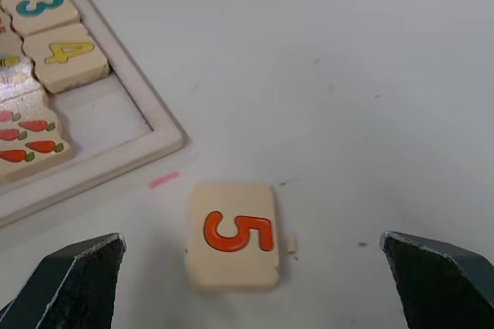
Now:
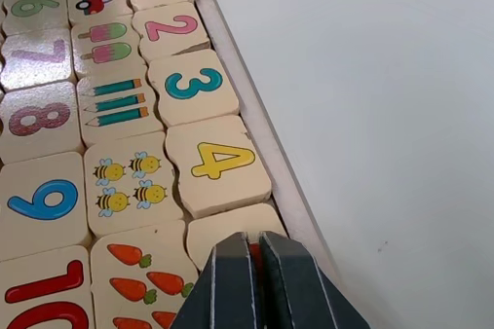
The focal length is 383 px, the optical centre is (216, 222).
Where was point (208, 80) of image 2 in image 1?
[51, 2]
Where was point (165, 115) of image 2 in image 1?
[19, 29]
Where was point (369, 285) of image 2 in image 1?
[183, 105]
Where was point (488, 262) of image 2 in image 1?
[263, 78]
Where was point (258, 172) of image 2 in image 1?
[97, 55]
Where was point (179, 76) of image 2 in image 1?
[27, 2]
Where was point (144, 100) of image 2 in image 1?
[1, 22]
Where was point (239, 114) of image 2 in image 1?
[80, 21]
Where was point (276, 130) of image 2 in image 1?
[109, 28]
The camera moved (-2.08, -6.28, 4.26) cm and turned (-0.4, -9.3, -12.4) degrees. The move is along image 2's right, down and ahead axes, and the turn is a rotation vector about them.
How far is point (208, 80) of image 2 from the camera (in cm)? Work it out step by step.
In image 1: (51, 2)
Lens distortion: small
Without the rotation = (51, 2) rotated by (0.4, 9.3, 12.4) degrees = (168, -14)
Disparity in y = -14 - 80 = -94 px
Pixels from centre = -14 - 222 = -236 px
Depth = (focal length * move down - pixels from centre * move ahead) / disparity = (383 * (-6.28) - (-236) * 4.26) / (-94) = (-2405.24 - (-1005.36)) / (-94) = -1399.88 / (-94) = 14.9 cm
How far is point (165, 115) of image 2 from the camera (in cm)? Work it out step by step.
In image 1: (19, 29)
Lens distortion: small
Without the rotation = (19, 29) rotated by (0.4, 9.3, 12.4) degrees = (134, 7)
Disparity in y = 7 - 115 = -108 px
Pixels from centre = 7 - 222 = -215 px
Depth = (focal length * move down - pixels from centre * move ahead) / disparity = (383 * (-6.28) - (-215) * 4.26) / (-108) = (-2405.24 - (-915.9)) / (-108) = -1489.34 / (-108) = 13.8 cm
